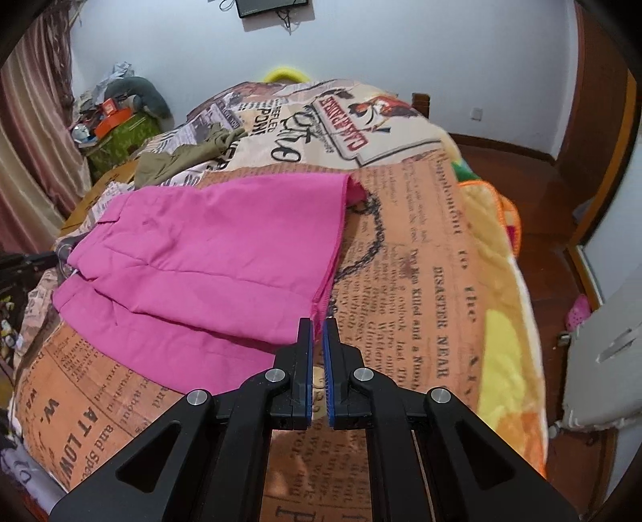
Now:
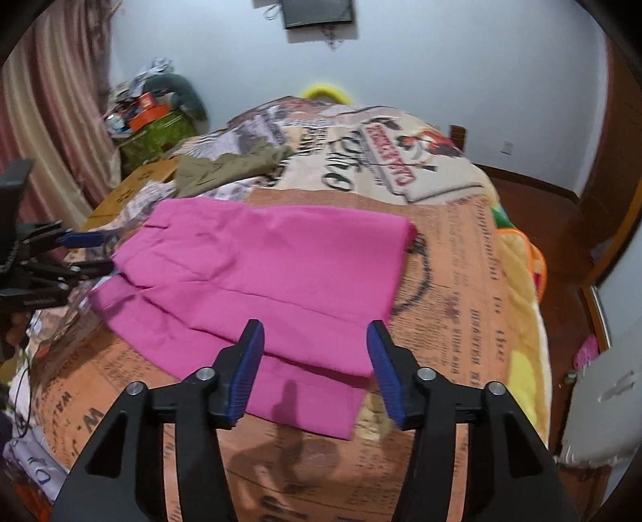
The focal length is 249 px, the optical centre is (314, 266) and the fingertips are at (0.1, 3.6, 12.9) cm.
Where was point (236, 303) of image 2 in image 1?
[173, 282]
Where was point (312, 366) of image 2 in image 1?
[242, 339]
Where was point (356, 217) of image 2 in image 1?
[294, 181]
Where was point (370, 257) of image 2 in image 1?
[308, 220]
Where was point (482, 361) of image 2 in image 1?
[449, 323]
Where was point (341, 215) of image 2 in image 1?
[279, 181]
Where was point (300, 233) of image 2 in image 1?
[238, 206]
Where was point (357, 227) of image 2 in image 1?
[292, 191]
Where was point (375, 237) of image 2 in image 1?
[312, 199]
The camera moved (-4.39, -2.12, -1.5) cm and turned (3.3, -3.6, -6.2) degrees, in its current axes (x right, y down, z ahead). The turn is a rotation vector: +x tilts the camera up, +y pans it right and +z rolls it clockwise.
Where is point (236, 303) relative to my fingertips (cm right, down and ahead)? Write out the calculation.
Same point in image 1: (173, 282)
Lens distortion: too large to triangulate
Depth ≈ 22.1 cm
Right of the camera ≈ -7.2 cm
Down from the camera ≈ 3.4 cm
Offset = (right, down, depth) - fingertips = (-7.2, 3.4, 22.1) - (0.1, 3.6, 12.9) = (-7.3, -0.2, 9.2) cm
Between the fingers? no
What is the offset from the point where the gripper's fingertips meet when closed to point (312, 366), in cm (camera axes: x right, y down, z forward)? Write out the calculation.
Same point in image 1: (242, 339)
Lens distortion: small
With the camera's turn undone = (242, 339) rotated by (-3.3, 3.6, 6.2) degrees = (249, 346)
Disparity in x = 249 - 312 = -63 px
Pixels from centre = 249 - 314 = -65 px
Depth = (focal length × move right - pixels from centre × move ahead) / disparity = (249 × (-4.39) - (-65) × (-1.5)) / (-63) = (-1093.11 - 97.5) / (-63) = -1190.61 / (-63) = 18.9 cm
Right of the camera ≈ -0.1 cm
Down from the camera ≈ 8.1 cm
Offset = (right, down, depth) - fingertips = (-0.1, 8.1, 18.9) - (0.1, 3.6, 12.9) = (-0.2, 4.5, 6.0) cm
Between the fingers? no
